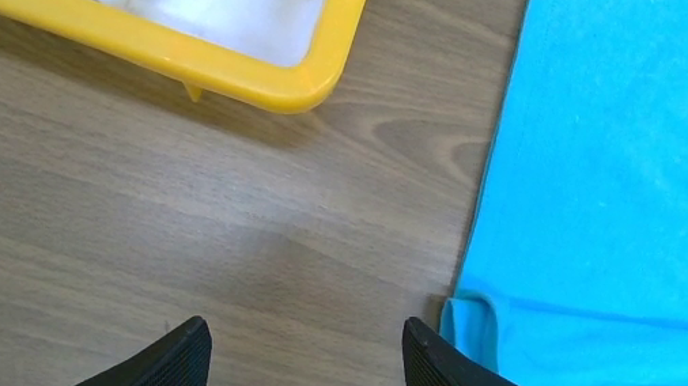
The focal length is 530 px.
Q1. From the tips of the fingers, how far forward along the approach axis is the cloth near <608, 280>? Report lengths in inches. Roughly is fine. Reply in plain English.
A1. The forward distance from the fingertips along the gripper's pointing direction to the cloth near <608, 280> is 3 inches.

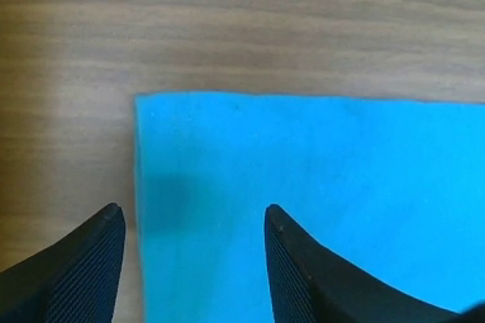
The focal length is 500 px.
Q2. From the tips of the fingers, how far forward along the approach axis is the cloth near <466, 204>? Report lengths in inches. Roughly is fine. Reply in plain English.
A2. The forward distance from the fingertips along the gripper's pointing direction to the cloth near <466, 204> is 1 inch.

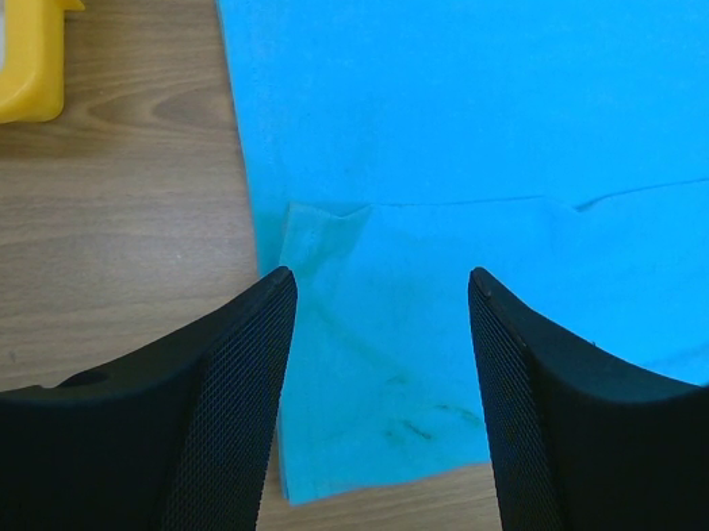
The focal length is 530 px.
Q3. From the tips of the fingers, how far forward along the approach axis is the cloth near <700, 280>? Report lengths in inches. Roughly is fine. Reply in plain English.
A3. The forward distance from the fingertips along the gripper's pointing direction to the cloth near <700, 280> is 3 inches.

